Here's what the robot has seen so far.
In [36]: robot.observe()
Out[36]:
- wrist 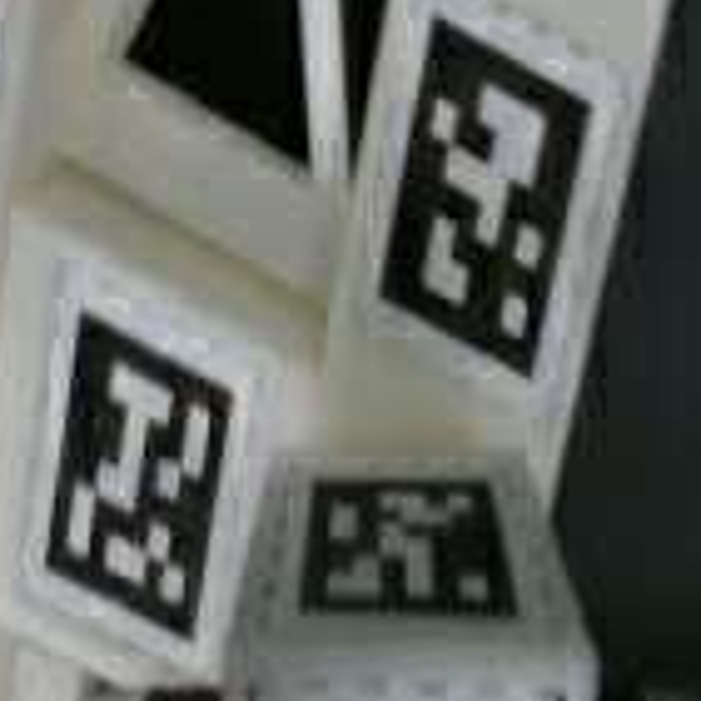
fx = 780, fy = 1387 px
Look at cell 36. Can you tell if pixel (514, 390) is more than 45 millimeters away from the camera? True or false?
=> True
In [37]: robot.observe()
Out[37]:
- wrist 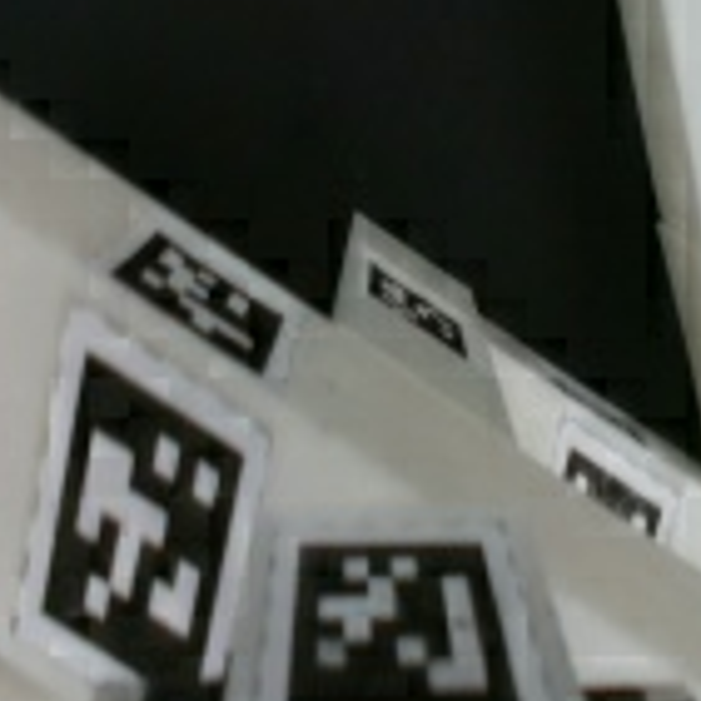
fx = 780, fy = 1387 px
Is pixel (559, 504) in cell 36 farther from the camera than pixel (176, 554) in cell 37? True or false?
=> True
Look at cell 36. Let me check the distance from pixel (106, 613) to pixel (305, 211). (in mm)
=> About 41 millimeters
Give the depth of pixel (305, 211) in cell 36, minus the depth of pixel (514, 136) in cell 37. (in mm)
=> -77 millimeters
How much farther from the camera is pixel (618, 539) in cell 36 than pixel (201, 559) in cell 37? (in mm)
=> 111 millimeters
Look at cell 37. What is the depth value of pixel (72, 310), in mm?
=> About 93 millimeters
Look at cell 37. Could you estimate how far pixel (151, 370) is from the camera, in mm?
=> About 93 millimeters
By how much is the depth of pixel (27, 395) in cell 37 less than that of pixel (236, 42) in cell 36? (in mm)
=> 91 millimeters
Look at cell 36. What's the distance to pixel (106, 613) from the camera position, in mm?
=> About 105 millimeters
